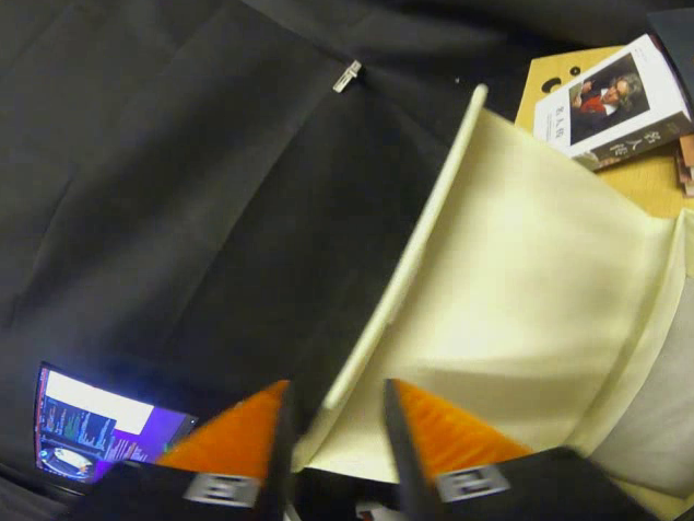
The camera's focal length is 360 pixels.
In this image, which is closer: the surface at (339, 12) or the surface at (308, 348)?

The surface at (339, 12), it seems.

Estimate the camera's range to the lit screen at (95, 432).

Around 612 mm.

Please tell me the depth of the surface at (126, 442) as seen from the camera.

Maybe 655 mm.

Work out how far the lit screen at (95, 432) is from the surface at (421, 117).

They're about 1274 mm apart.

